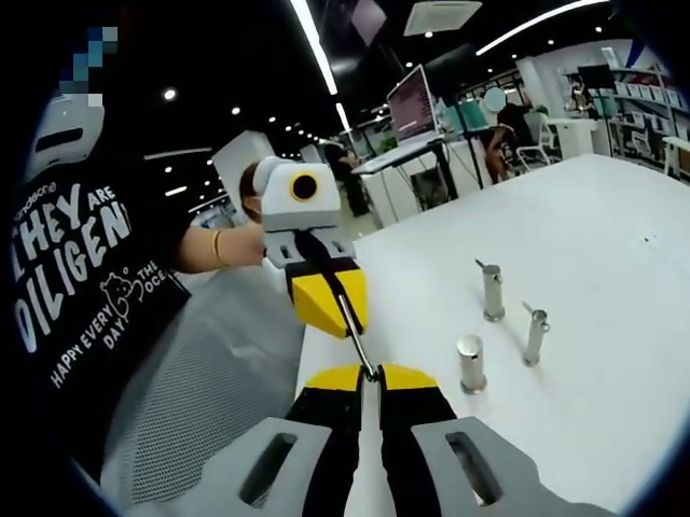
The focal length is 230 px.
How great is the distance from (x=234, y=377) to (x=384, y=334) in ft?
0.650

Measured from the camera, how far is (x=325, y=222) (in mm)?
215

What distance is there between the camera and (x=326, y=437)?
4.8 cm

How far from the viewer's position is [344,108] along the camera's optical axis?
4237 mm

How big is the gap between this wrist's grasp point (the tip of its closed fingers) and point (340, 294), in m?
0.047

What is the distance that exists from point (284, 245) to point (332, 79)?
14.452 feet

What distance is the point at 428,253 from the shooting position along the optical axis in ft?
1.328

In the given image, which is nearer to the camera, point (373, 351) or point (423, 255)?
point (373, 351)

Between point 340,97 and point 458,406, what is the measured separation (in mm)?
5114

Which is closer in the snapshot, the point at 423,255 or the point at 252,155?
the point at 423,255

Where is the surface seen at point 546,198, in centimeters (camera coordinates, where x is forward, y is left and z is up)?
(38.0, -42.8, 14.7)

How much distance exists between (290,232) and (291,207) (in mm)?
24

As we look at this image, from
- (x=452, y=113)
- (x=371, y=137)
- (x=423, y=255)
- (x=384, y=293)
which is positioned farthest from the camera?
(x=371, y=137)

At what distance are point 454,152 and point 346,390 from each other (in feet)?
7.026

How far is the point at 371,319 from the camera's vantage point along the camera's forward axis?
315mm

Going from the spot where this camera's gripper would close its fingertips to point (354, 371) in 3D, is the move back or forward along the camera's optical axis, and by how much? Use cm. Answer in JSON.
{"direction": "back", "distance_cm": 2.1}

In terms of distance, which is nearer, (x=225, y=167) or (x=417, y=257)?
(x=417, y=257)

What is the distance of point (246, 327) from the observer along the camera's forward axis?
299mm

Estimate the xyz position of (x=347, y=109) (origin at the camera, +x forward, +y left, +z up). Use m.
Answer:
(4.265, 0.271, 3.424)

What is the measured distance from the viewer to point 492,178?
189.6cm

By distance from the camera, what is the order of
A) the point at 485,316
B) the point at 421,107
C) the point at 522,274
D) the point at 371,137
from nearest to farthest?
the point at 485,316, the point at 522,274, the point at 421,107, the point at 371,137

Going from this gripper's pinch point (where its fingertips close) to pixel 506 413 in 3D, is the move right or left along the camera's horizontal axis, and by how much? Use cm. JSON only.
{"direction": "right", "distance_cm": 11.7}

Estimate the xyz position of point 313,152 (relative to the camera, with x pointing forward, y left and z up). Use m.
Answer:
(4.714, 1.064, 2.521)

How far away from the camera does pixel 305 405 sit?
6.5 cm

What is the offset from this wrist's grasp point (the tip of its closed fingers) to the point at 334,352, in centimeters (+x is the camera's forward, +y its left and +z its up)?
(15.8, 3.7, -5.7)

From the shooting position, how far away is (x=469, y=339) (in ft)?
0.481

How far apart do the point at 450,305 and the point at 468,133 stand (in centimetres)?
173.0
